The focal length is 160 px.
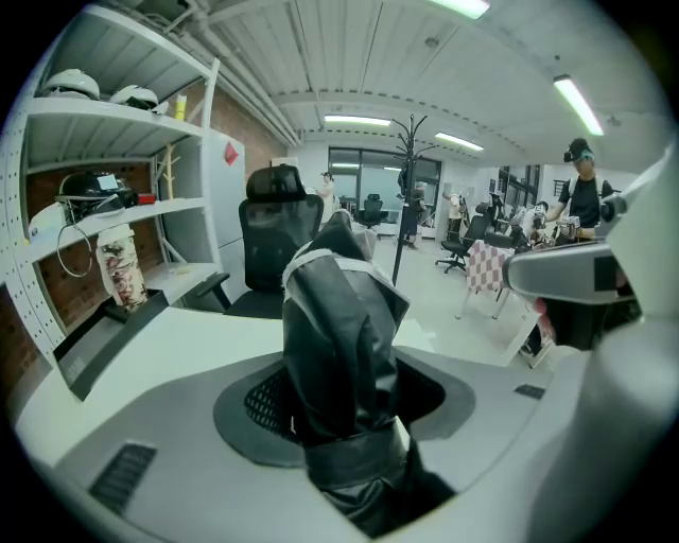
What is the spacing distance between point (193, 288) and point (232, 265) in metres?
0.50

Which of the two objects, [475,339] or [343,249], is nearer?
[343,249]

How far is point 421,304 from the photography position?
159.9 centimetres

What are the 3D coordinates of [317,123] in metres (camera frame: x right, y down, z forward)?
(-0.557, -3.361, 2.913)

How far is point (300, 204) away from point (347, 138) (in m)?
4.21

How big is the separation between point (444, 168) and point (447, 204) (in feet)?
3.60

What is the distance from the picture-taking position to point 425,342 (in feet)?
0.79

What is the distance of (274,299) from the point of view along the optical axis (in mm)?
842

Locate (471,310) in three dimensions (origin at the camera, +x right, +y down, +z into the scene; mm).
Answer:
(1432, 459, 1455)

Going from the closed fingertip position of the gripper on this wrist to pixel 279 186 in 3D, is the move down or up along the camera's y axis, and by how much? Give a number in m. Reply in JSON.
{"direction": "up", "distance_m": 0.492}

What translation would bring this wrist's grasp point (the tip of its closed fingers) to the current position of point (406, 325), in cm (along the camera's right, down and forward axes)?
(11.4, 5.3, 17.0)

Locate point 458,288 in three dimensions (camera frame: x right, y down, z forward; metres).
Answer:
(1.582, 0.274, 1.877)

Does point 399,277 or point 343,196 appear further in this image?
point 343,196

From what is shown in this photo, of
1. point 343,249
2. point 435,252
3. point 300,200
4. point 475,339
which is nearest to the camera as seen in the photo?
point 343,249

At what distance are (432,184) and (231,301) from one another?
5477 mm

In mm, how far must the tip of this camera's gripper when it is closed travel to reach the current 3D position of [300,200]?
857

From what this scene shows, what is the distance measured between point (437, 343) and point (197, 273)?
1.77 metres

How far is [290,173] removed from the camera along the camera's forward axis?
2.406 feet

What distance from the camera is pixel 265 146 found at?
7.983 ft

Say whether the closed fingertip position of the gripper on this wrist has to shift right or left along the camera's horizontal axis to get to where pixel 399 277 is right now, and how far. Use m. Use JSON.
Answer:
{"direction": "right", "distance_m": 0.816}

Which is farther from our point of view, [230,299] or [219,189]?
[230,299]

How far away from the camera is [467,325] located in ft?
4.14

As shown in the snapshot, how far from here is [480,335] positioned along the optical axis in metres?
1.12

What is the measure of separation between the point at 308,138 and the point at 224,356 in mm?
4969

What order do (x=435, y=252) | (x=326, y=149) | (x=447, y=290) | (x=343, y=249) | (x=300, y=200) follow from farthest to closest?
1. (x=326, y=149)
2. (x=435, y=252)
3. (x=447, y=290)
4. (x=300, y=200)
5. (x=343, y=249)

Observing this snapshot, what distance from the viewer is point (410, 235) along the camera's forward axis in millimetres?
3662

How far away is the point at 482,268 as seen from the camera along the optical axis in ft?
3.33
